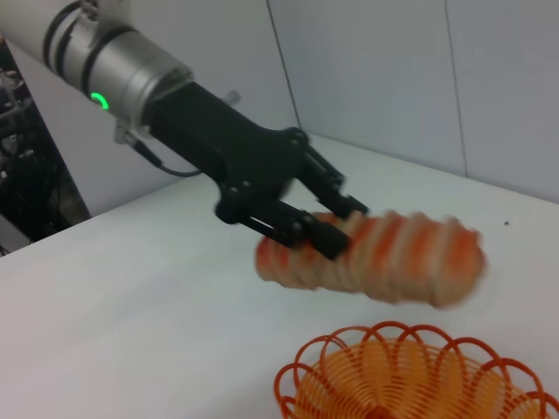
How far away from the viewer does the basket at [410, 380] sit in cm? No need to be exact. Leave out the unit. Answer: 36
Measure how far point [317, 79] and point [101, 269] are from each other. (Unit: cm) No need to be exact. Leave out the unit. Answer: 45
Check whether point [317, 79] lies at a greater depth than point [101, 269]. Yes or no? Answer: yes
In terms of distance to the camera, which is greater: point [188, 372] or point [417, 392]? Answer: point [188, 372]
